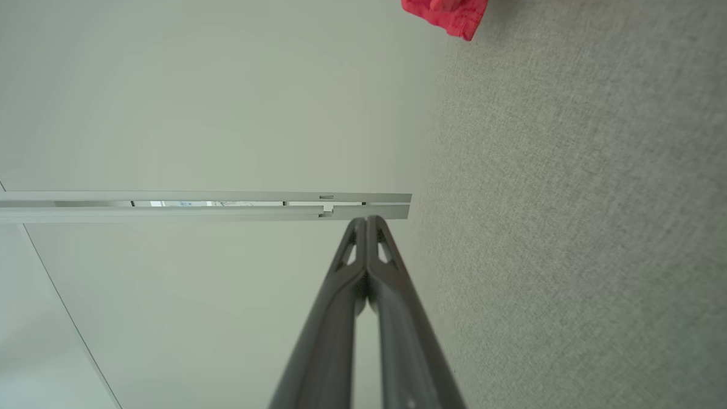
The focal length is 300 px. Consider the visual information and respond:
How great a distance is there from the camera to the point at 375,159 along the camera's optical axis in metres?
0.727

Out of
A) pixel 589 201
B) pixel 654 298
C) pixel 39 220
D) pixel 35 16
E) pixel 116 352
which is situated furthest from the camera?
pixel 116 352

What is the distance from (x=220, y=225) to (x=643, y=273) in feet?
2.544

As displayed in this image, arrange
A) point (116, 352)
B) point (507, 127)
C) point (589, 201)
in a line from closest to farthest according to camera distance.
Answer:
point (589, 201), point (507, 127), point (116, 352)

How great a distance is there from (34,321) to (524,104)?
4.092ft

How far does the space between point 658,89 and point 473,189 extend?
14.3cm

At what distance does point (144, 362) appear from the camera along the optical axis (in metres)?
0.937

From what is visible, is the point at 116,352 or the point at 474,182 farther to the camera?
the point at 116,352

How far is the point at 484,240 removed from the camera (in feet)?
0.764

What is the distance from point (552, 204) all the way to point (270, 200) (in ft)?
2.183

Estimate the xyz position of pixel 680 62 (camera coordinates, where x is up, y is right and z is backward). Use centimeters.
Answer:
(5.4, 12.0, -10.9)

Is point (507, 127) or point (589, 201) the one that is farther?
point (507, 127)

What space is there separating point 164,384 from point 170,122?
934mm

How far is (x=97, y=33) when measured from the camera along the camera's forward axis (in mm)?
525

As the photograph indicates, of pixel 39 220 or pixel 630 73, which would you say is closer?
pixel 630 73

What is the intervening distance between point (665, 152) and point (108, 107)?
2.703ft

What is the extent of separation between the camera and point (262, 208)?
731mm

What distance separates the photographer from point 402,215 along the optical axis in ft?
2.687

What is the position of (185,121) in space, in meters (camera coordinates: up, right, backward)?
(0.179, -0.384, -0.629)

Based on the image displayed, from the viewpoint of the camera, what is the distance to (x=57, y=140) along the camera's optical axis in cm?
60.6

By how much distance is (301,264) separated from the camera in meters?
0.833

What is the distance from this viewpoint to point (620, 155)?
5.21 inches

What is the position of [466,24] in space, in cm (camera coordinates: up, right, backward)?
(11.9, 6.8, -19.7)
